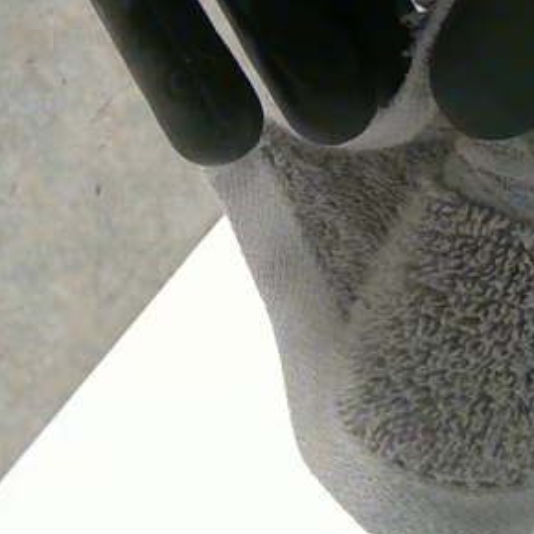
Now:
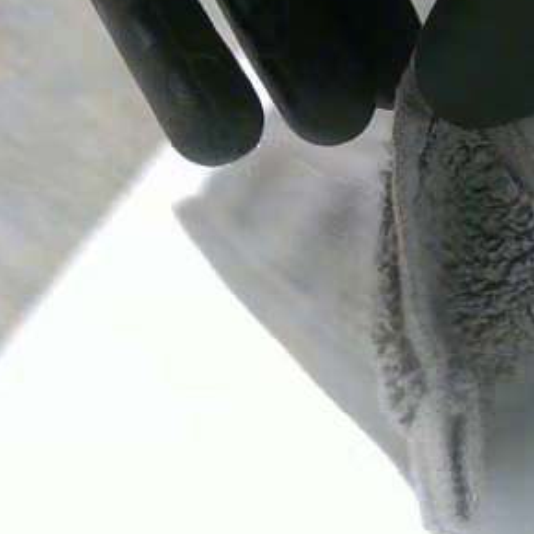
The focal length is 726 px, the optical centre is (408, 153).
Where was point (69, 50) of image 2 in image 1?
[37, 236]
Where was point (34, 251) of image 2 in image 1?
out of view
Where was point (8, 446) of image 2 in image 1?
out of view
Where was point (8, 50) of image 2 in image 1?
out of view
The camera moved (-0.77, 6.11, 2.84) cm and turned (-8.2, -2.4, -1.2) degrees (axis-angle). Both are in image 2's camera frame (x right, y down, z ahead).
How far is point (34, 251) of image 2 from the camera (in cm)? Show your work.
Same point in image 1: out of view, so can't triangulate
Depth by eye ≈ 61.5 cm
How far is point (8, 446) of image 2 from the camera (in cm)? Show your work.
Same point in image 1: out of view, so can't triangulate
Depth by eye ≈ 46.8 cm
